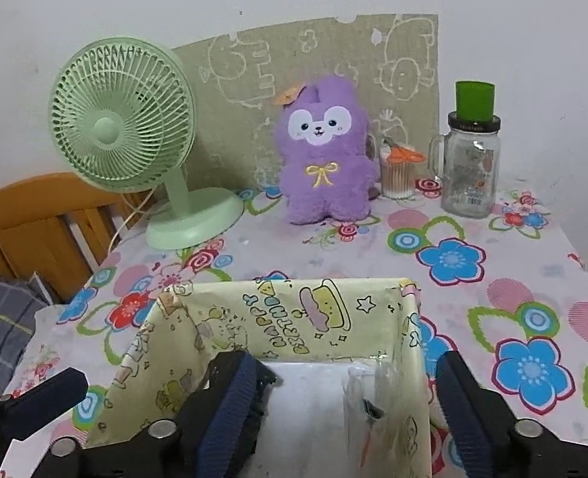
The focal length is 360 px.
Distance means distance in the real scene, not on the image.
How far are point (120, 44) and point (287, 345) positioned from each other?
14.87 inches

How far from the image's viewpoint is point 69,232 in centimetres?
79.6

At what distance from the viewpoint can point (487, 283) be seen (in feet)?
1.137

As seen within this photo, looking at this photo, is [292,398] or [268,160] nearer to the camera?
[292,398]

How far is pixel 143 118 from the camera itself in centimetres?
38.3

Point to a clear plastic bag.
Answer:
(376, 402)

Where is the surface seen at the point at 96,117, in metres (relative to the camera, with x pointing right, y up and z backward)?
(-0.245, 0.150, -0.373)

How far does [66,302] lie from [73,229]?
0.286 m

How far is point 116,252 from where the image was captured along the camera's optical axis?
0.562m

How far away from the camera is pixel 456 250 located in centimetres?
40.5

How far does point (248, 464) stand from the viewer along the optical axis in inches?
9.04

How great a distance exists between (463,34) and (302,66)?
0.259 m

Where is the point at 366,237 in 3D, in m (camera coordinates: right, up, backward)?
(0.094, 0.002, -0.461)

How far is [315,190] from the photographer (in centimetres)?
48.4

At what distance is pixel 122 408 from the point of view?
0.198 metres

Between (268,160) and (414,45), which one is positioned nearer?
(414,45)

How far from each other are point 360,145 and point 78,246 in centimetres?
75.9

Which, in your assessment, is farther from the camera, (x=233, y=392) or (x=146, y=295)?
(x=146, y=295)
